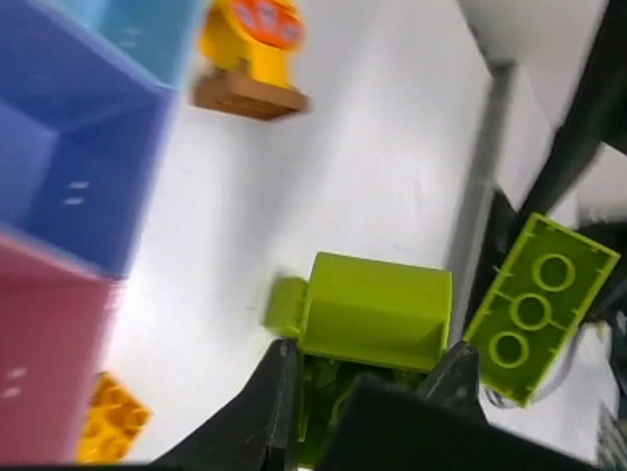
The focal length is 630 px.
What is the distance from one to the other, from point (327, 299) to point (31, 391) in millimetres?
127

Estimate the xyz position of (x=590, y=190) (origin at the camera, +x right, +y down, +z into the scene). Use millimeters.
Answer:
(401, -65, 907)

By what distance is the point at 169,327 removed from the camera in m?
0.318

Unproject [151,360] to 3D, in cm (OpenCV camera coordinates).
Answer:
(-7.9, 6.1, 30.7)

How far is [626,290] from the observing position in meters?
0.221

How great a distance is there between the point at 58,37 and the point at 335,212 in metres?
0.251

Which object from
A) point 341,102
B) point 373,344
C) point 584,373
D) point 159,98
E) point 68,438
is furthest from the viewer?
point 584,373

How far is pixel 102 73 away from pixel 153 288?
0.383 ft

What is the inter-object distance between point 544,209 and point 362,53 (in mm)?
295

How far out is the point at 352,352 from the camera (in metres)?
0.140

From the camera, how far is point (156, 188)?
1.058 ft

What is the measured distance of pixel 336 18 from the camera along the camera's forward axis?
468mm

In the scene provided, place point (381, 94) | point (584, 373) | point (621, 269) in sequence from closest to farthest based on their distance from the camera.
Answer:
1. point (621, 269)
2. point (381, 94)
3. point (584, 373)

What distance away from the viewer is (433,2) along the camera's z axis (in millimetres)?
600

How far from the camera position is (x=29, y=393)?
21.1 cm

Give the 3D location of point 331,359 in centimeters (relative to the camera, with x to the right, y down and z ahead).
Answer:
(0.4, 2.9, 14.5)

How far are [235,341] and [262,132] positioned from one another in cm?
12.8

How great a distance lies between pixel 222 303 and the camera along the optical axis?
1.142 feet

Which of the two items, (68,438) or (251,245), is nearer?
(68,438)

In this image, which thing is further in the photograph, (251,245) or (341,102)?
(341,102)

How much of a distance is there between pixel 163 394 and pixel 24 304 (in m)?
0.098

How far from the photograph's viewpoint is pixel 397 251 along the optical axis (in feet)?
1.663

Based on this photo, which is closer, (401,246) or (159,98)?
(159,98)
